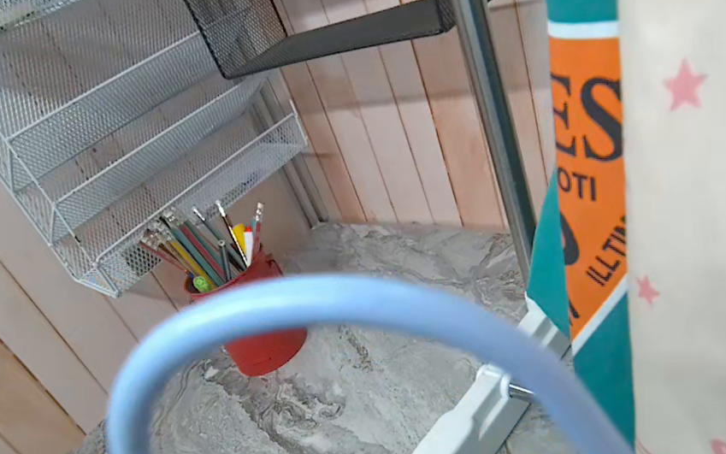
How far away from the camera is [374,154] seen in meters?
0.83

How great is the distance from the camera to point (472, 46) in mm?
393

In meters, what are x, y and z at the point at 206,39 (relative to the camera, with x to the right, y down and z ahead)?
(-0.176, -0.193, 0.713)

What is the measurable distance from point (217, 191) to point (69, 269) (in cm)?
18.9

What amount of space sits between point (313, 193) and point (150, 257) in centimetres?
32.4

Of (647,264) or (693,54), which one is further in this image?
(647,264)

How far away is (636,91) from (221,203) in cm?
68.9

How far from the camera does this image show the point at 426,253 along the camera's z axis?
0.74m

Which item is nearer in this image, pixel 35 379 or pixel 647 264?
pixel 647 264

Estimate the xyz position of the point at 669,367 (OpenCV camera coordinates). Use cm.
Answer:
(7.6, 3.2, 13.3)

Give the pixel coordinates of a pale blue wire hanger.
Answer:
(149, 382)

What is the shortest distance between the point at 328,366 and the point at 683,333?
0.53 m

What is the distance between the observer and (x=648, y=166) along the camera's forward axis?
11.2 centimetres

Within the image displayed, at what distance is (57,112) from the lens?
58.3 centimetres

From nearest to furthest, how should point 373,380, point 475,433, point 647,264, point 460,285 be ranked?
point 647,264
point 475,433
point 373,380
point 460,285

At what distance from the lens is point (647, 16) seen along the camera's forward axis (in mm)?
100

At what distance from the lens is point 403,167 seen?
0.81m

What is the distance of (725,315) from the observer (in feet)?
0.38
